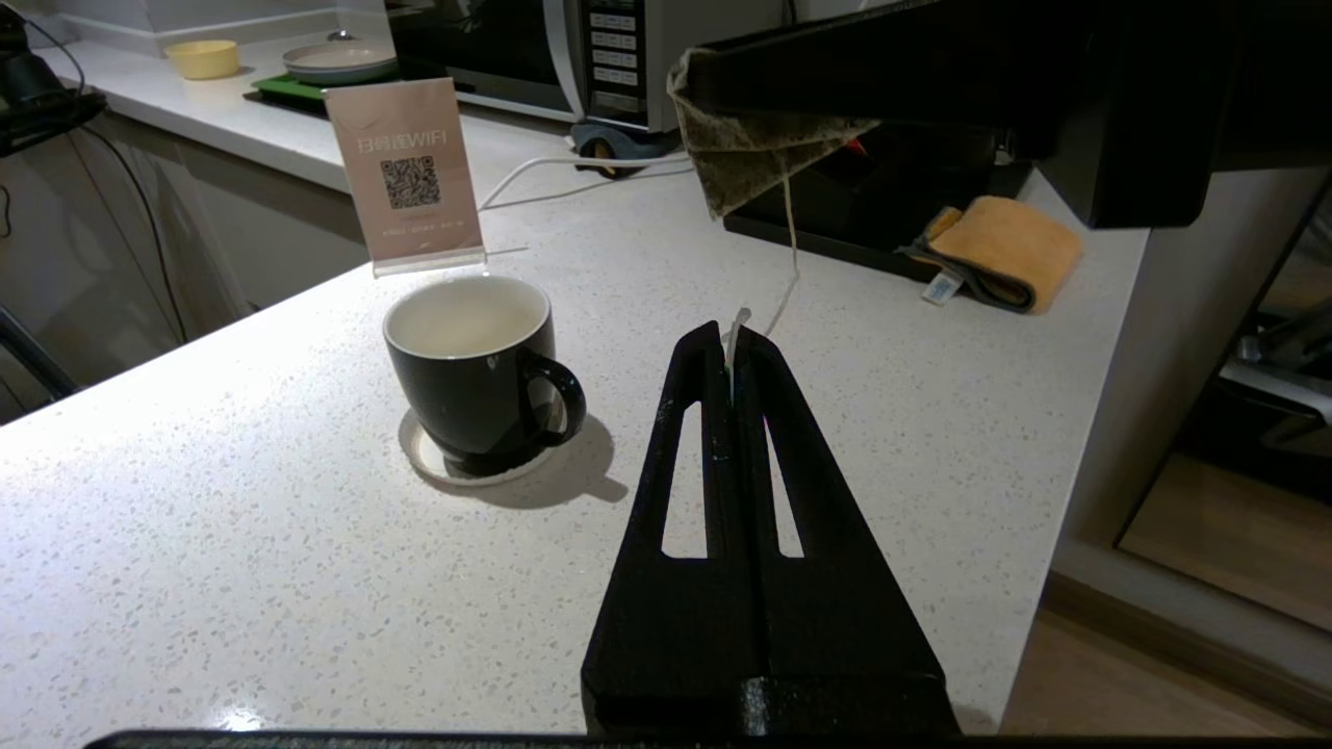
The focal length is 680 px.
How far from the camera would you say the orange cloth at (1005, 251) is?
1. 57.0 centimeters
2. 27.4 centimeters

1. 57.0 centimeters

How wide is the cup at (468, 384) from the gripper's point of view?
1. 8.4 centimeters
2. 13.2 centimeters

1. 8.4 centimeters

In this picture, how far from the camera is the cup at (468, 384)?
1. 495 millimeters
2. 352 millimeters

2. 352 millimeters

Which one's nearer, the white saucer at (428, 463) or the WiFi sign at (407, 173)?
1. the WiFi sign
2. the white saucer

2. the white saucer

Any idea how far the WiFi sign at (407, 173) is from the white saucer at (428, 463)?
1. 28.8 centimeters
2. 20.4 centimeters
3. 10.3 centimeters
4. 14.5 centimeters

1. 28.8 centimeters

